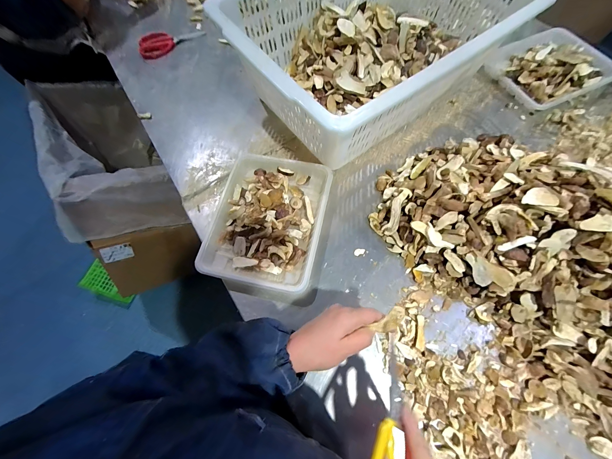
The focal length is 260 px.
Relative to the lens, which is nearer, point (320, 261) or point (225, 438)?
point (225, 438)

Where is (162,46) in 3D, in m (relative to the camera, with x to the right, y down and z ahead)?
(-0.380, -0.484, 0.683)

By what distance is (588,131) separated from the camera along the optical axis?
565 millimetres

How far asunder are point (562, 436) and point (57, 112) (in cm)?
119.0

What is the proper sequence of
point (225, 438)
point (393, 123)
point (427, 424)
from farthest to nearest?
point (393, 123) → point (427, 424) → point (225, 438)

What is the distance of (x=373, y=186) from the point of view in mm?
531

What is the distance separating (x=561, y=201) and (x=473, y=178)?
123mm

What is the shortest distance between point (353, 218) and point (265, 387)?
32.4 centimetres

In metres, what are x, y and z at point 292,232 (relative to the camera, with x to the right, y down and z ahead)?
(-0.025, 0.005, 0.466)

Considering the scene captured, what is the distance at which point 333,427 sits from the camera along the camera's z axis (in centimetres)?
37.8

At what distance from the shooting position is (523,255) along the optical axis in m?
0.376

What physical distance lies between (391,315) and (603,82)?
2.617 ft

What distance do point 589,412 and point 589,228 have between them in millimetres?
266

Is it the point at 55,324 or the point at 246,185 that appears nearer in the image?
the point at 246,185

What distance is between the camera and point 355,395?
1.287 feet

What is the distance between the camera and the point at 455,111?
0.604m

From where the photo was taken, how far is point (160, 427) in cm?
20.0

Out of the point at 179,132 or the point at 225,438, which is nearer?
the point at 225,438

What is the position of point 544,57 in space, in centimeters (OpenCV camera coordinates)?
(55.4, -40.0, 60.0)

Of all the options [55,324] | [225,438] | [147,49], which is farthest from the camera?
[55,324]

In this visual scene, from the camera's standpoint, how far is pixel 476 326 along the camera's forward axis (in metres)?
0.426

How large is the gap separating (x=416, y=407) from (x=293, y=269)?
0.916 ft

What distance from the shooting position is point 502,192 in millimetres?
412
